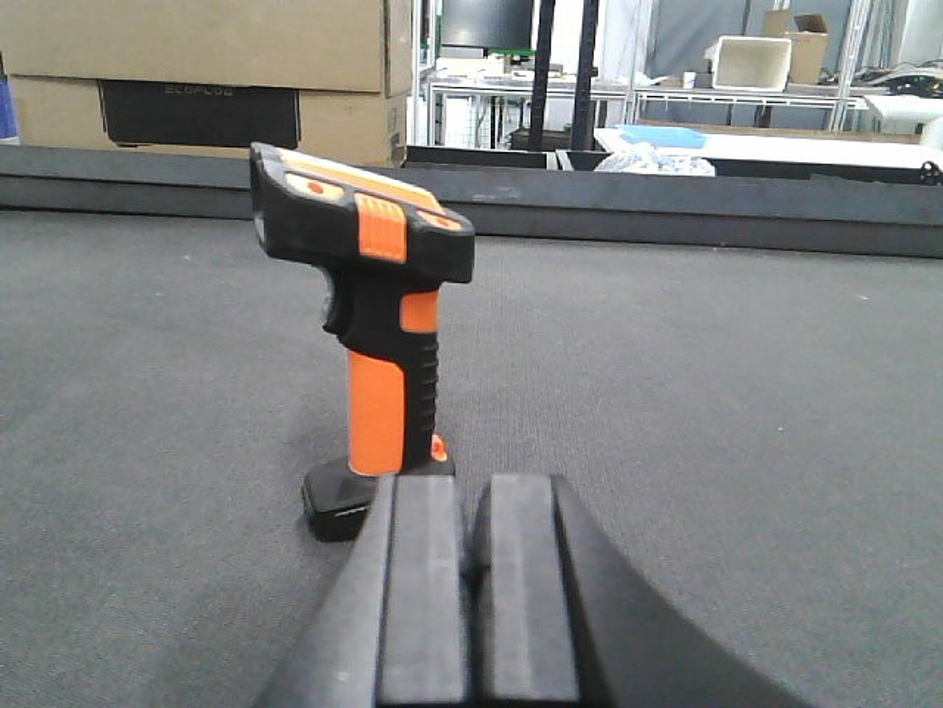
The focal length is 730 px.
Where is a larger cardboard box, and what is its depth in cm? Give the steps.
Pixel: (358, 129)
Opposite edges: (205, 153), (209, 85)
Span in pixels = √((209 - 205)² + (153 - 85)²) = 68 px
Actual span ≈ 8.4 cm
Distance = focal length × actual span / span in pixels = 730 × 8.4 / 68 = 90.2 cm
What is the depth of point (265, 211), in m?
0.286
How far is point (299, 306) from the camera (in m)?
0.666
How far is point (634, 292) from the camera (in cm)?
74.1
